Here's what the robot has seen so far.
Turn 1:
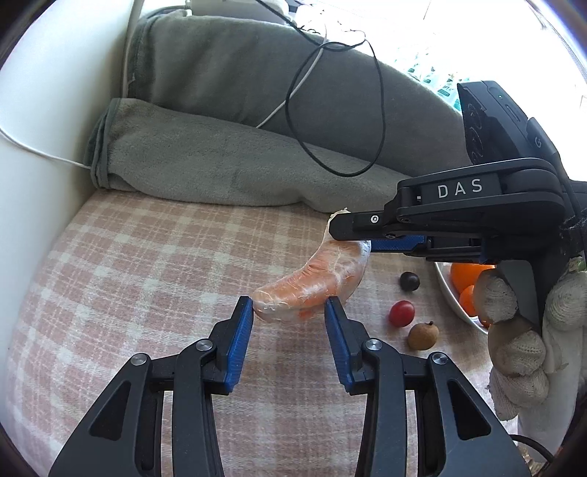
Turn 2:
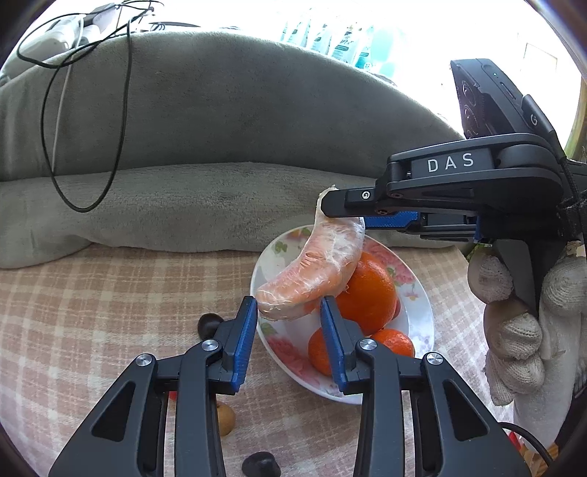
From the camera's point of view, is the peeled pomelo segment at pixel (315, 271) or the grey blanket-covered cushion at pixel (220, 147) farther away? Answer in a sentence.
The grey blanket-covered cushion is farther.

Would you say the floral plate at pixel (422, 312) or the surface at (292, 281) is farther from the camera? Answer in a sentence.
I'd go with the floral plate at pixel (422, 312).

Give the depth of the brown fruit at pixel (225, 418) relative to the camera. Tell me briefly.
10.2 centimeters from the camera.

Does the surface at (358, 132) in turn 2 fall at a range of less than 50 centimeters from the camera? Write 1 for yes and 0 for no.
1

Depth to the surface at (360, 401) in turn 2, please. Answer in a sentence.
That's 11.7 centimeters.

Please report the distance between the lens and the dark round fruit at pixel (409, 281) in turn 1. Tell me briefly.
About 21.7 centimeters from the camera.

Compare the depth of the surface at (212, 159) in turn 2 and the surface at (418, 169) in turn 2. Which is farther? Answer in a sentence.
The surface at (212, 159) in turn 2 is more distant.

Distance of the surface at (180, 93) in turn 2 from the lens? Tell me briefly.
Looks like 14.4 centimeters.

